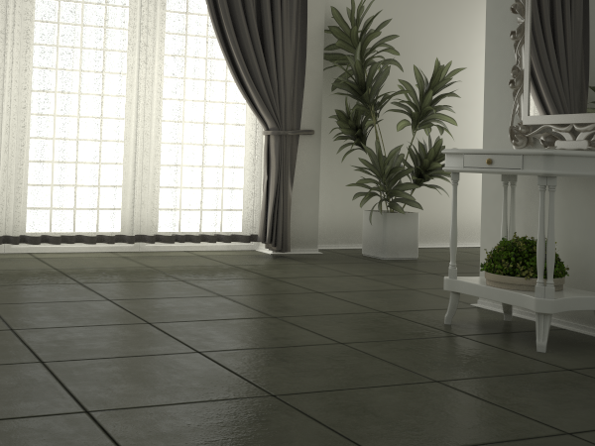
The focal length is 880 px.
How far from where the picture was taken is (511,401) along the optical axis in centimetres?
285

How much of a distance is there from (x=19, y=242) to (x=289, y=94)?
2.23 m

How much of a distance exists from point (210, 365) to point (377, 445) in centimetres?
93

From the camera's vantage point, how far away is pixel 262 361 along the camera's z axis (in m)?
3.22

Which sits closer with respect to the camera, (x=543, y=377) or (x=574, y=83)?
(x=543, y=377)

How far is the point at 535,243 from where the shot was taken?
3.91m

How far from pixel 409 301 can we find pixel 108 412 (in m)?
2.53

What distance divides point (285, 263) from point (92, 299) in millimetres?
2125

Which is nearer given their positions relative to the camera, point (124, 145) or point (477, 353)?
point (477, 353)

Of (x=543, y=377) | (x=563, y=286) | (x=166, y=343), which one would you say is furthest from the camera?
(x=563, y=286)

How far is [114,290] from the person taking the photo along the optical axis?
467 cm

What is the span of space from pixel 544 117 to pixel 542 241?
32.3 inches

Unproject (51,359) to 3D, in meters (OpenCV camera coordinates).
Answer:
(-0.87, 0.48, 3.08)

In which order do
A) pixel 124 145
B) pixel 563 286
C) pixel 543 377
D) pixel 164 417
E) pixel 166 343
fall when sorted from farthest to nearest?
pixel 124 145 > pixel 563 286 > pixel 166 343 > pixel 543 377 > pixel 164 417

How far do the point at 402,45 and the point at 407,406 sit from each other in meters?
5.36

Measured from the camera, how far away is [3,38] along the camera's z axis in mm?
5705

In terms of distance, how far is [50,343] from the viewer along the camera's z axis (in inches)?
131

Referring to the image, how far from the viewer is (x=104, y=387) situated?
2762 millimetres

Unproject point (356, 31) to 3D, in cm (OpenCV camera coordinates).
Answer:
(46, -150, 681)

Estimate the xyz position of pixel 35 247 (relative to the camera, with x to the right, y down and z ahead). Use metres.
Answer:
(-1.88, 0.18, 6.20)

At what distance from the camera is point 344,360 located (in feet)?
10.9

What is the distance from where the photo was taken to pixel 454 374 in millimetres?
3182

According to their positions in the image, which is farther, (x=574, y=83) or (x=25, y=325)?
(x=574, y=83)
